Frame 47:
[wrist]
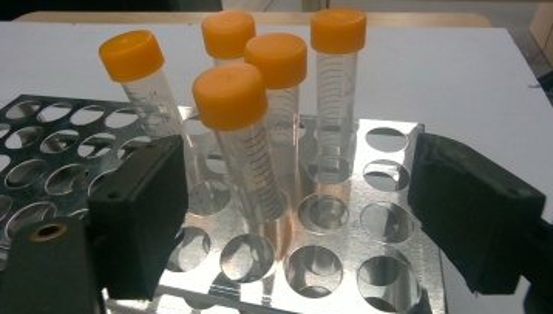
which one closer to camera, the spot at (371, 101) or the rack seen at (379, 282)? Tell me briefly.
Should be the rack seen at (379, 282).

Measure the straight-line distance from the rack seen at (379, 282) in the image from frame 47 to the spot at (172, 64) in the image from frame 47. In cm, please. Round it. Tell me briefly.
35 centimeters or so.

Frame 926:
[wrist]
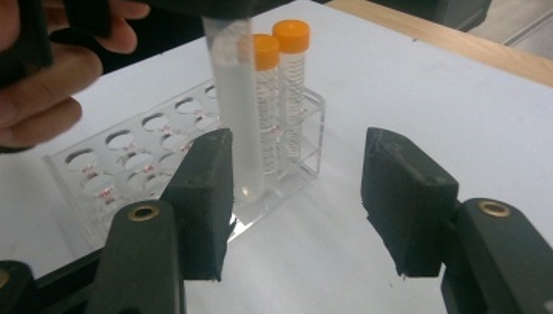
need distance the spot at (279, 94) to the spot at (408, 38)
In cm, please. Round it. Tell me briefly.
Just about 29 centimeters.

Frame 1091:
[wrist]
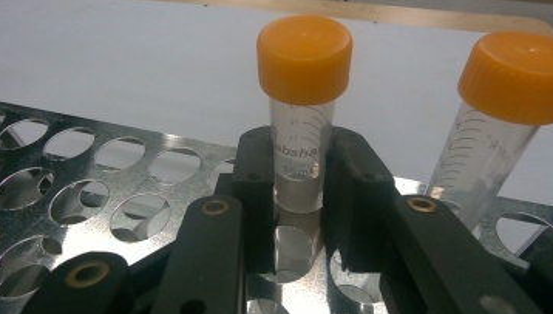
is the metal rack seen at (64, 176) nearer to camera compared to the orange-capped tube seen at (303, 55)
no

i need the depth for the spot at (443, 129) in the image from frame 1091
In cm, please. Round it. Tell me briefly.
I'd estimate 25 centimeters.

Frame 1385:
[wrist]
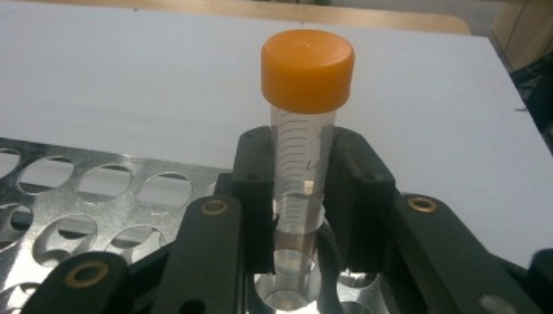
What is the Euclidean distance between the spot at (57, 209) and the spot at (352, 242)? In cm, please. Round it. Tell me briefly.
That's roughly 10 centimeters.

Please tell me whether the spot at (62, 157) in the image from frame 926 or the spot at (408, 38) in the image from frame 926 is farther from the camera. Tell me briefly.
My answer is the spot at (408, 38) in the image from frame 926.

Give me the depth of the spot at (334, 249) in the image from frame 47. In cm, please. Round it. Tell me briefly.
Maybe 11 centimeters.

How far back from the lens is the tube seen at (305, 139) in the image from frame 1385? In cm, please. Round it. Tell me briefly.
I'd say 8 centimeters.

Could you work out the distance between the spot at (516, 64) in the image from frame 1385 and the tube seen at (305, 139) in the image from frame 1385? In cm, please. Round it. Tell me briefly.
Estimated: 184 centimeters.

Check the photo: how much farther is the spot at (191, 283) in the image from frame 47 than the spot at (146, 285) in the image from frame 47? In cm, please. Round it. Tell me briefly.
By about 4 centimeters.

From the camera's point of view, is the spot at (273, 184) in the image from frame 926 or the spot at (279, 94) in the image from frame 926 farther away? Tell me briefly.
The spot at (273, 184) in the image from frame 926, by depth.

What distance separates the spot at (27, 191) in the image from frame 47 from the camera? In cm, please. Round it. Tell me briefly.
About 15 centimeters from the camera.

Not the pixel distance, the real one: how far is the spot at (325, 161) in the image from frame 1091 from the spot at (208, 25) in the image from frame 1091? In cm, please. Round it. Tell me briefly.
roughly 32 centimeters

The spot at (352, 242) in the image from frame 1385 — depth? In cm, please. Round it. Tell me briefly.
Somewhere near 8 centimeters.

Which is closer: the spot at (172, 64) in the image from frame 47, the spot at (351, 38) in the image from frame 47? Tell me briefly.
The spot at (351, 38) in the image from frame 47 is nearer the lens.

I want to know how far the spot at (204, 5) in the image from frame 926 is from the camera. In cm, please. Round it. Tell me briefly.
9 centimeters, roughly.

